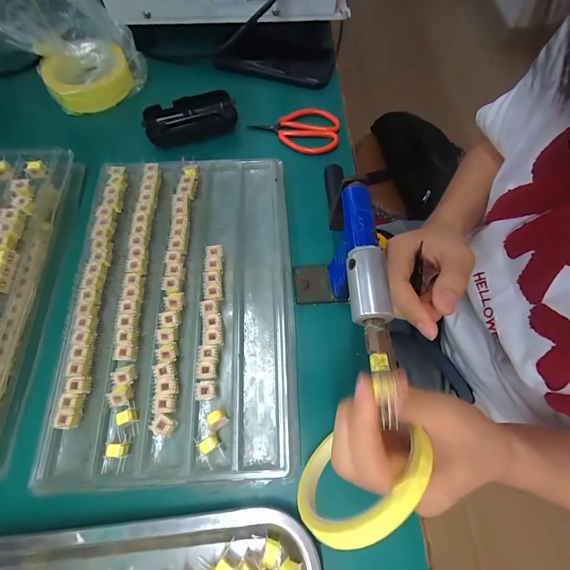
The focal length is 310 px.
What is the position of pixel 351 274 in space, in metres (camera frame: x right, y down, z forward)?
(0.042, -0.007, 0.196)

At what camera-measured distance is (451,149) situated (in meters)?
0.74

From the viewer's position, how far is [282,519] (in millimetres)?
232

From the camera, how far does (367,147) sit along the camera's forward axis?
2.318 ft

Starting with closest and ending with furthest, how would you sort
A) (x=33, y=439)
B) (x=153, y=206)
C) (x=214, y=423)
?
(x=214, y=423) < (x=153, y=206) < (x=33, y=439)

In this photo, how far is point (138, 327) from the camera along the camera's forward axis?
291 mm

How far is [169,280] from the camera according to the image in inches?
11.65

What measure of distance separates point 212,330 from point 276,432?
0.10 meters

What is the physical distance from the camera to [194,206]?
34.8cm

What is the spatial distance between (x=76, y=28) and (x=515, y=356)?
0.63 meters

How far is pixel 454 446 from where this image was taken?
185 mm

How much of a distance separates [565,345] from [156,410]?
1.097 ft

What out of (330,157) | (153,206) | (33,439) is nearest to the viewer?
(153,206)

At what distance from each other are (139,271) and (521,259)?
36.0 cm

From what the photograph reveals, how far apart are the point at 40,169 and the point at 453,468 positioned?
44.6 centimetres

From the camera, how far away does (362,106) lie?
1.00m

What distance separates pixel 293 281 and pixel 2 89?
534 millimetres

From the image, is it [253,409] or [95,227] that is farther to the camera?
[95,227]

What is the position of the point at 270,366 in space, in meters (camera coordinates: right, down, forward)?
(-0.013, 0.074, 0.284)

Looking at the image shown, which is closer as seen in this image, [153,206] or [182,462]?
[182,462]

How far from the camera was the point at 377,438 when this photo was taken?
0.537 feet

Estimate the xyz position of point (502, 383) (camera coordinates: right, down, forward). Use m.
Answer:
(0.257, 0.116, 0.367)

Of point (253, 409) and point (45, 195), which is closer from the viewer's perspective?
point (253, 409)
